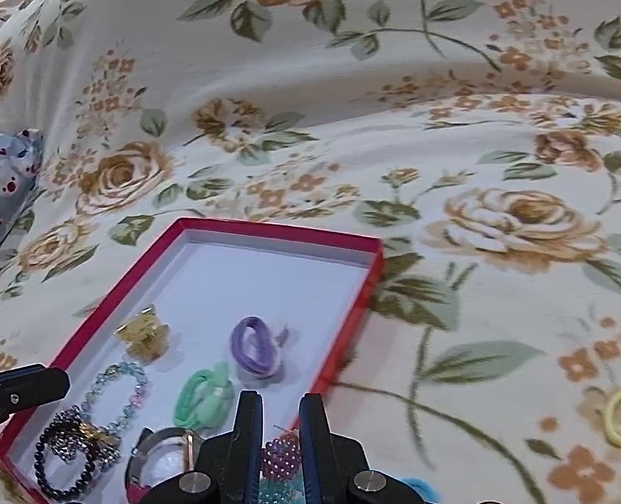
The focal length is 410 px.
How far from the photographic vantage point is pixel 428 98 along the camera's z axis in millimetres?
506

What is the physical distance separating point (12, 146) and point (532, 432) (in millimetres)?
878

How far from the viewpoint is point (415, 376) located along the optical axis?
245 millimetres

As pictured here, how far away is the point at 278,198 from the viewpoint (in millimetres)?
454

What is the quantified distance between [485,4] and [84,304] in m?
0.617

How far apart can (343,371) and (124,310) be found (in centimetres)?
21.0

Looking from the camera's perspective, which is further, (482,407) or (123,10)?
(123,10)

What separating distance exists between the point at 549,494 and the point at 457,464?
57 mm

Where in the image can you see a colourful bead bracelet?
[281,469]

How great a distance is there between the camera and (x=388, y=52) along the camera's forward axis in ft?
1.587

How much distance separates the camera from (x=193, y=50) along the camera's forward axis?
1.706 ft

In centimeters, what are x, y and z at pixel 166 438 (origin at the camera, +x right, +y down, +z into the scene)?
(-9.5, 12.2, 23.6)

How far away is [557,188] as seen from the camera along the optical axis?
0.344 metres

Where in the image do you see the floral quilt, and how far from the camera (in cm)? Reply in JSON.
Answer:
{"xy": [499, 143], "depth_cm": 41.7}

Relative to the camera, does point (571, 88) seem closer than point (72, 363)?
No

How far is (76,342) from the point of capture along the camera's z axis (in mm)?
299

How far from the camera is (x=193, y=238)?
410mm

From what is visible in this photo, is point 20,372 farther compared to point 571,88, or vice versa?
point 571,88

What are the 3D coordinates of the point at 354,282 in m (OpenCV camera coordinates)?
(0.035, 0.024, 0.319)
